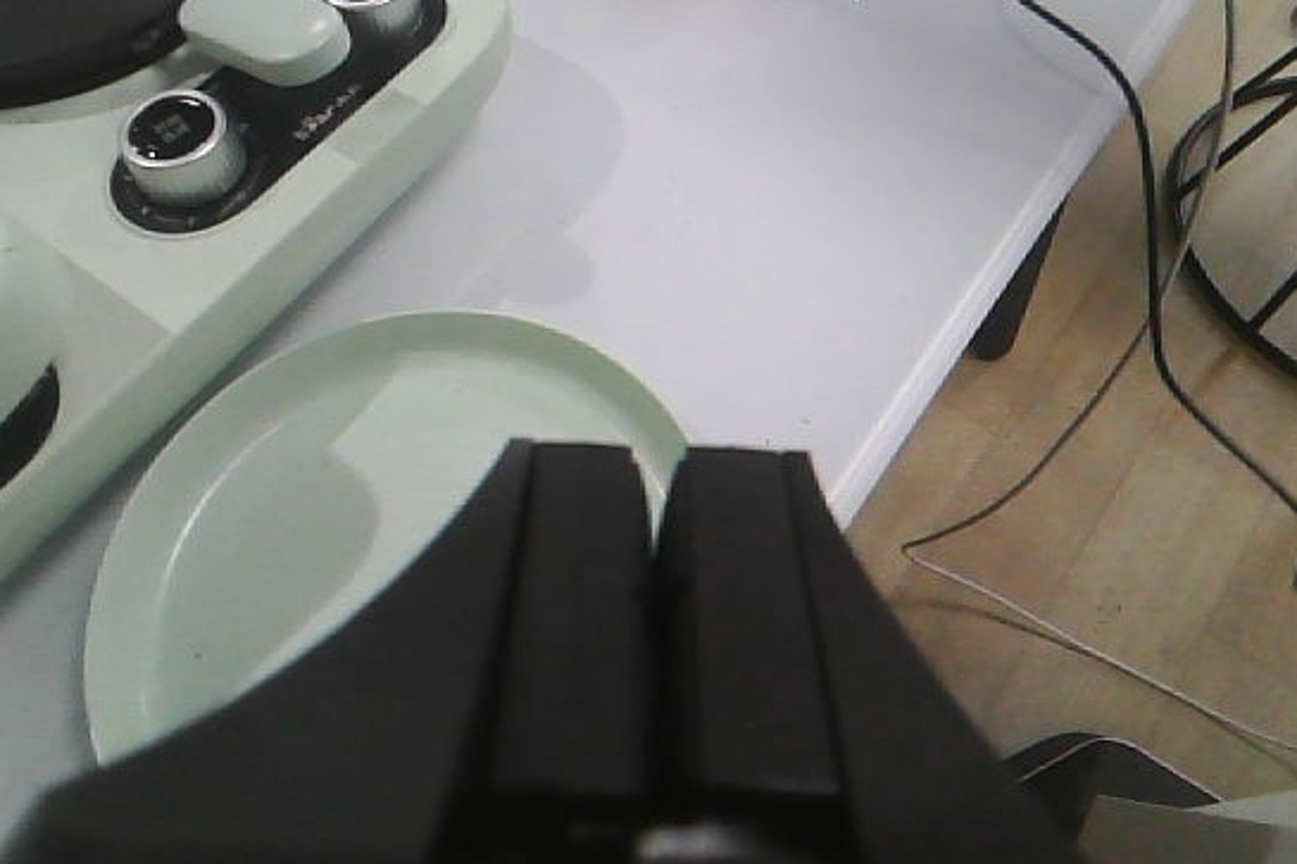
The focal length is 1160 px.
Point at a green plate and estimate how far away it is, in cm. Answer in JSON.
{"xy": [329, 462], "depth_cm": 37.9}
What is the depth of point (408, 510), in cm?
37.1
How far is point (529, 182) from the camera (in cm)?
45.2
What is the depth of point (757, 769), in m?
0.071
